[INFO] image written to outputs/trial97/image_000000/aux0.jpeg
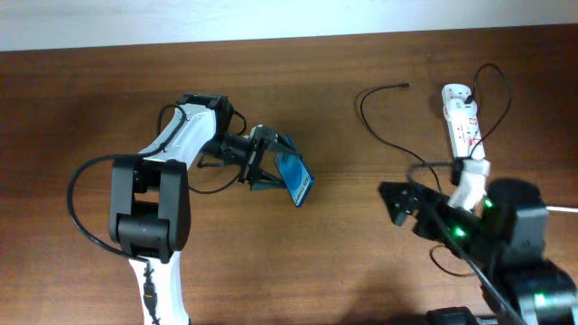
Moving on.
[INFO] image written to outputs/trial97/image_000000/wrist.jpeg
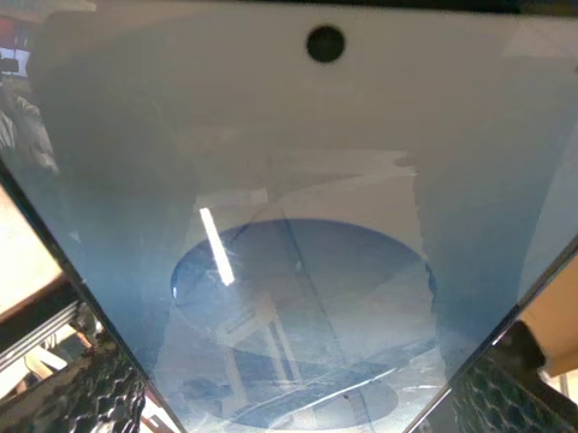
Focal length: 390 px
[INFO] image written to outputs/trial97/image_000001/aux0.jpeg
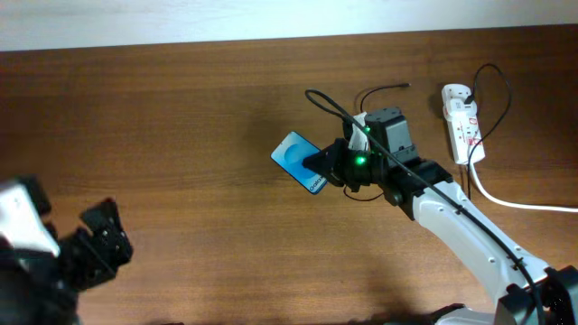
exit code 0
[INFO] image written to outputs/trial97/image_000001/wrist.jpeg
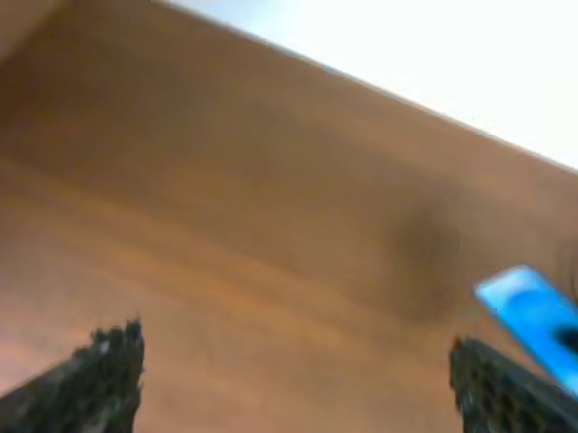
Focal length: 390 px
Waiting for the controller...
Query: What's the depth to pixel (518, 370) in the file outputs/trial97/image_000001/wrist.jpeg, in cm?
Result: 7.5
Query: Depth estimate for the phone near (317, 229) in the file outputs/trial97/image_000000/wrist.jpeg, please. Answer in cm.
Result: 6.2
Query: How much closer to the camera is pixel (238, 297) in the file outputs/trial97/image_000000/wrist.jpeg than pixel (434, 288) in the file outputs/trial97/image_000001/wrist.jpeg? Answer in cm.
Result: 49.8
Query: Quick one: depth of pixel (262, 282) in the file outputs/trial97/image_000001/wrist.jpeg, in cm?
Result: 53.3
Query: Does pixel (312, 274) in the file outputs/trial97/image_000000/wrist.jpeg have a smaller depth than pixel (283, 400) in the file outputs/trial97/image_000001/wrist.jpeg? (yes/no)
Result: Yes.
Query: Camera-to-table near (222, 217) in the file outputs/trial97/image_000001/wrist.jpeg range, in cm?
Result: 56.4
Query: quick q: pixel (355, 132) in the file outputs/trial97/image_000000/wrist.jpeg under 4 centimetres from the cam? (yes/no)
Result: No.
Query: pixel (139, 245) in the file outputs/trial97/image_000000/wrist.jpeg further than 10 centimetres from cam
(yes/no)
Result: No.
